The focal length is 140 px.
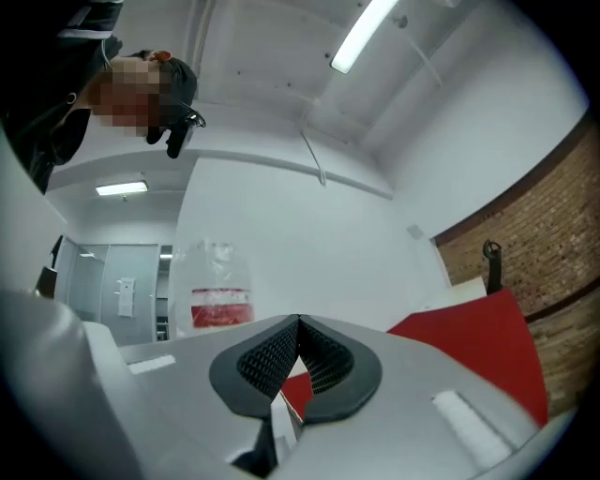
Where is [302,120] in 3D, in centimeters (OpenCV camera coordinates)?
(0.9, -153.1, 144.5)

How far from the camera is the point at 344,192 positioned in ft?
4.185

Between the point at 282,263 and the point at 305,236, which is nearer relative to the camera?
the point at 282,263

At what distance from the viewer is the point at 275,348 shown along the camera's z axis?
0.073 metres

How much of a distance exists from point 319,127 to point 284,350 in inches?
88.82

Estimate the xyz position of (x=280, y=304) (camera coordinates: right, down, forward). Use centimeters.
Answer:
(-9.9, 29.2, 63.5)

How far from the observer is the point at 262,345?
64 millimetres

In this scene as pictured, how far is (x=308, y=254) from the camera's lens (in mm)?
818

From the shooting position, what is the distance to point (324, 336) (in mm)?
75

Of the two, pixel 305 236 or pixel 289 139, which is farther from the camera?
pixel 289 139

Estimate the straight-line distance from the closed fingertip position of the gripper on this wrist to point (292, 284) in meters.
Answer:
0.617

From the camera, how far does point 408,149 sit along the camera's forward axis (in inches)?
60.75

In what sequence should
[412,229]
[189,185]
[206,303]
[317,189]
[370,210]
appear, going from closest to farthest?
[206,303] → [189,185] → [317,189] → [370,210] → [412,229]

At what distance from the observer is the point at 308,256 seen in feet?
2.668

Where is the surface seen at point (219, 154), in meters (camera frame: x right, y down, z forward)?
(-0.583, -0.632, 0.830)

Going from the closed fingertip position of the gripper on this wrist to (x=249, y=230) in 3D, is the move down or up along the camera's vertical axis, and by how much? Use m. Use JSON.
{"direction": "up", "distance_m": 0.120}

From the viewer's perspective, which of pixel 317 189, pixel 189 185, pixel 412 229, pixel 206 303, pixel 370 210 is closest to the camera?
pixel 206 303

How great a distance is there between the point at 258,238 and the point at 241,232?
93 mm

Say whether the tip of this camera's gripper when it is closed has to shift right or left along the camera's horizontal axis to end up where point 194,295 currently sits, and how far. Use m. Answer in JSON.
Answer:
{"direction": "left", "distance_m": 0.288}

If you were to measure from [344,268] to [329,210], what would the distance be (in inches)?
18.02

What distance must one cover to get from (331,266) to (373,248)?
0.501m

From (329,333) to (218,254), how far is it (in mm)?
388

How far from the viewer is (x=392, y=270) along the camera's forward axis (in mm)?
1110

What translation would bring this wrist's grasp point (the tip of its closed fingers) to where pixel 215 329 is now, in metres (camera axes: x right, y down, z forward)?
(-0.208, 0.163, 0.180)

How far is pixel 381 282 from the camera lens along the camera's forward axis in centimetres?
98.5

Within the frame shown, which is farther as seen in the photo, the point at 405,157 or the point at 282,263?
the point at 405,157

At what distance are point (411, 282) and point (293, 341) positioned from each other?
1575 millimetres
